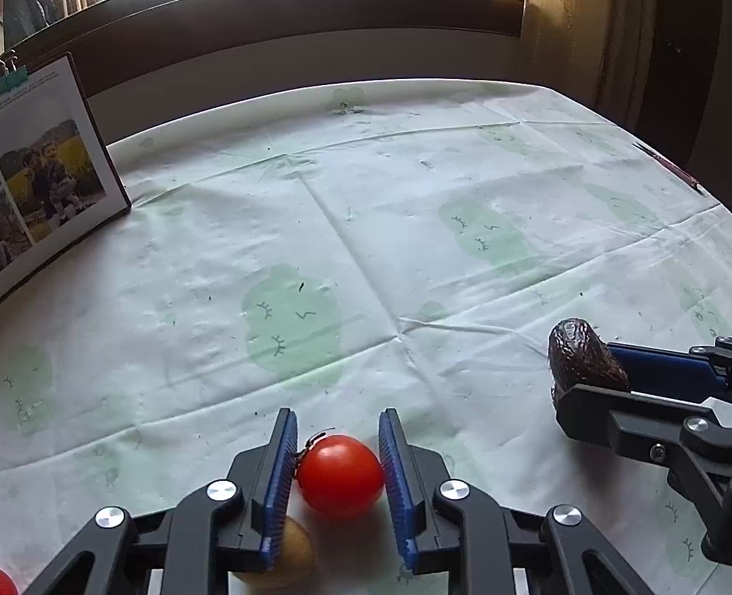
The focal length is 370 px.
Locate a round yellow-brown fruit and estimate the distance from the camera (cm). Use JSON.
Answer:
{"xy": [295, 557], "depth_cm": 8.5}

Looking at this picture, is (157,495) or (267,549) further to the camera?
(157,495)

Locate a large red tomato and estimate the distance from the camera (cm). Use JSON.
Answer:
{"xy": [341, 478], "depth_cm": 9.7}

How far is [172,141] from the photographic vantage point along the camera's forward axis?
29.2cm

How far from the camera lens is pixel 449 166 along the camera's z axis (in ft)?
0.858

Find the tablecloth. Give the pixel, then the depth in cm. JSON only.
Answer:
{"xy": [400, 245], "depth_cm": 19.8}

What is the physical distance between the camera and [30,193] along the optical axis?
17.7 centimetres

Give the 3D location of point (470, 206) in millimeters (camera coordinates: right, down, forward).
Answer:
(67, -58, 226)

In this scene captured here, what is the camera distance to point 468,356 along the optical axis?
150 mm

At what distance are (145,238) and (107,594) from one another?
21.8 centimetres

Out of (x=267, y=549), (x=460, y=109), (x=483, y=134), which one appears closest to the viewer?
(x=267, y=549)

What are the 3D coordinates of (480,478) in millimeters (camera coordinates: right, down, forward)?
(41, 62, 115)

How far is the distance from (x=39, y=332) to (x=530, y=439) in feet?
0.854

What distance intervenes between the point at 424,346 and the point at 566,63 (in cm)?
85.6

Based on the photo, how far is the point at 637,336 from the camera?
0.156 m

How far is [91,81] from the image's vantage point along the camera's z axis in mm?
406

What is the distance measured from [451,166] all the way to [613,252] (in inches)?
5.18

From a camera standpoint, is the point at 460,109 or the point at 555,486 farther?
the point at 460,109

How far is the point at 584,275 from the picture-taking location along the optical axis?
0.607ft

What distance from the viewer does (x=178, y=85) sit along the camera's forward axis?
1.587ft
